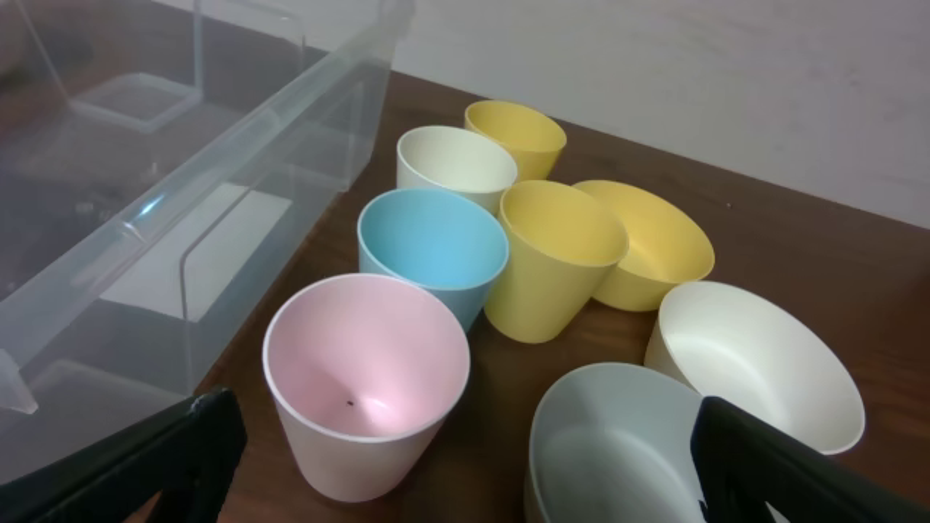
vertical aim offset for the container near 192,108, gripper frame:
up: 21 mm
the white bowl near 731,346 left or right of hand:
right
the light blue cup near 430,238 approach-axis distance ahead of gripper:
182 mm
distance from camera to the white bowl near 731,346:
333 mm
the container near 192,108 side-to-side offset relative to the gripper:
left: 239 mm
side offset from the gripper to the white cup near 454,160:
left: 6 mm
